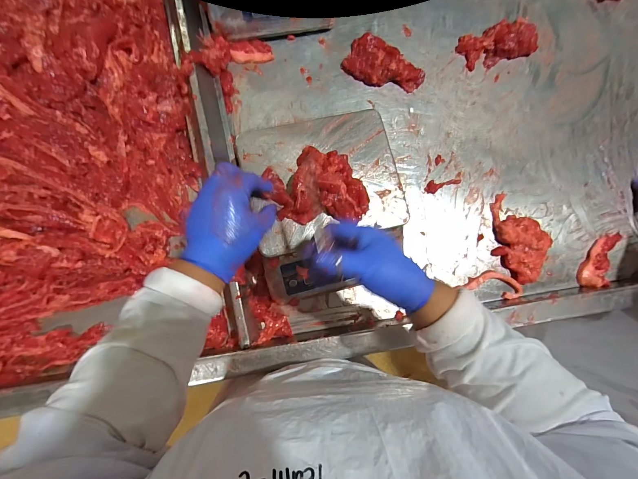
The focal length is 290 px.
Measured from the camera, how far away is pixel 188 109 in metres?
0.522

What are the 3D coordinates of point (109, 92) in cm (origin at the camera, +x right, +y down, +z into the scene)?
(-35.8, -25.1, 50.0)

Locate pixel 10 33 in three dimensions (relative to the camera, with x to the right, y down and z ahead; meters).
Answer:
(-0.479, -0.320, 0.455)

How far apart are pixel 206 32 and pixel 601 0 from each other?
0.866 metres

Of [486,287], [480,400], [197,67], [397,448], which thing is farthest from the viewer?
[486,287]

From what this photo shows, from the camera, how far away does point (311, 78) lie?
587mm

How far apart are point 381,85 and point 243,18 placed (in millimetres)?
287

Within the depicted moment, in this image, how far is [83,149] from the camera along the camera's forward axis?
0.495m

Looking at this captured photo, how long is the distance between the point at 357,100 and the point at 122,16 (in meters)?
0.461

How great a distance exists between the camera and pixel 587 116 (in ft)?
2.042

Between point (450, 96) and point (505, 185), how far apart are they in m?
0.216

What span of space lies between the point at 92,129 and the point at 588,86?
39.32 inches

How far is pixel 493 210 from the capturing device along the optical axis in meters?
0.573

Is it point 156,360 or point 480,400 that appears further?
point 480,400

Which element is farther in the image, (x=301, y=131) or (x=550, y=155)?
(x=550, y=155)

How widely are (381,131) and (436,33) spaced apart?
0.354 meters

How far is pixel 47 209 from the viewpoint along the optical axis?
18.41 inches

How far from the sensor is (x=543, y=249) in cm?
55.4

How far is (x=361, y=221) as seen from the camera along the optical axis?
0.423 m

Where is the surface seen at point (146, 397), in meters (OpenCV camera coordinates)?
(-0.146, 0.134, 0.249)

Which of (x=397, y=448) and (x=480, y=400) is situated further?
(x=480, y=400)

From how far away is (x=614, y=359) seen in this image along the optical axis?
713mm

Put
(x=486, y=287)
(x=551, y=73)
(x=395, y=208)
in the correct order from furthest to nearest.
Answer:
1. (x=551, y=73)
2. (x=486, y=287)
3. (x=395, y=208)
